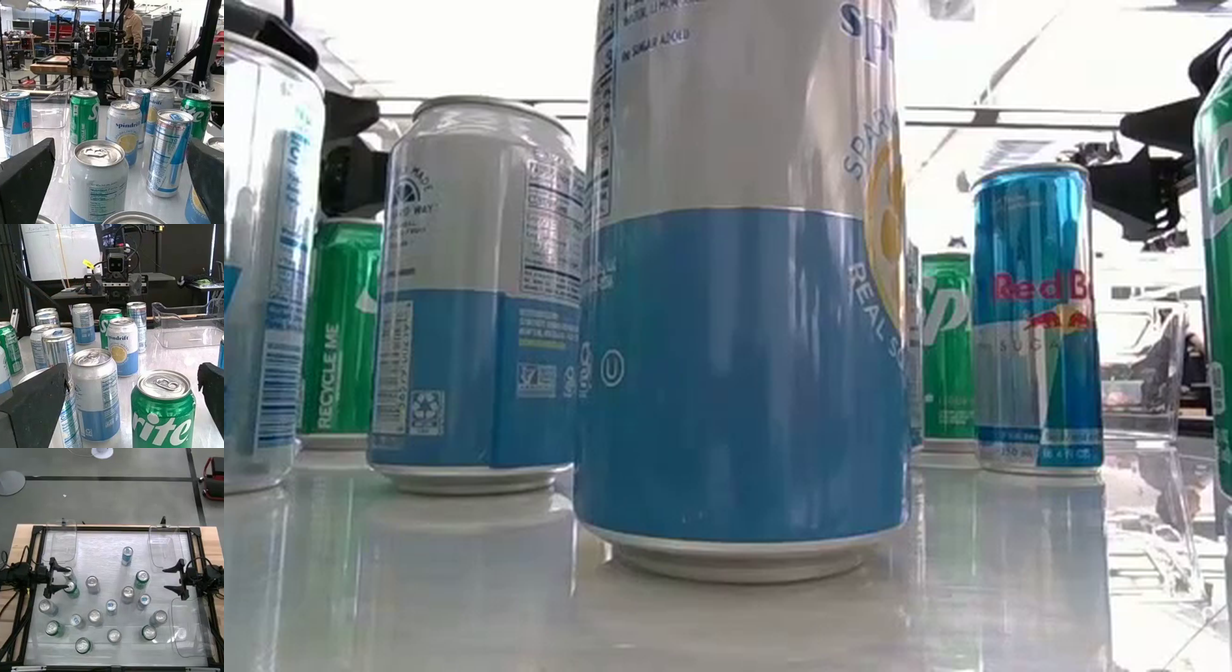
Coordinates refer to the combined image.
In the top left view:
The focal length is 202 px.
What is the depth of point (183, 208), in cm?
31.3
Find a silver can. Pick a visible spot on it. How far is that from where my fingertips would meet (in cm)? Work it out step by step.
Where the fingertips would meet: at (121, 149), depth: about 11.0 cm
Silver can: at (98, 180), depth: about 20.1 cm
Ahead = object depth - fingertip depth = 20.1 - 11.0 = 9.1 cm
Right of the fingertips: about -1.4 cm
Down from the fingertips: about 4.7 cm
Distance = sqrt(ahead^2 + right^2 + down^2) = sqrt(9.1^2 + (-1.4)^2 + 4.7^2) = 10.3 cm
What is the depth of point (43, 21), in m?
4.38
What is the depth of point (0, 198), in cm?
6.1
